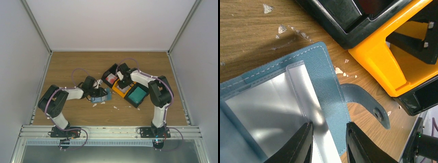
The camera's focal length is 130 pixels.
I'd like the distance from the camera to the spot at (267, 41).
(A) 14.7 cm
(B) 9.0 cm
=> (B) 9.0 cm
What is the distance between the snap strap at (369, 105) and the spot at (267, 41), measured point to point?
(A) 20.1 cm
(B) 5.1 cm
(C) 10.1 cm
=> (C) 10.1 cm
Depth reading at the snap strap at (369, 105)?
(A) 2.7 cm
(B) 5.8 cm
(C) 1.2 cm
(D) 12.5 cm
=> (D) 12.5 cm
Find which of the spot at (226, 142) and the spot at (422, 11) lies farther from the camera.
(A) the spot at (422, 11)
(B) the spot at (226, 142)
=> (A) the spot at (422, 11)
Estimate how far from the lens the spot at (258, 118) is.
(A) 3.7 cm
(B) 16.5 cm
(C) 7.8 cm
=> (C) 7.8 cm
In this image, is the spot at (240, 82) over 20 cm away from the camera?
(A) No
(B) Yes
=> (A) No
distance from the spot at (422, 11) to the spot at (258, 118)?
(A) 14.4 cm
(B) 9.2 cm
=> (A) 14.4 cm
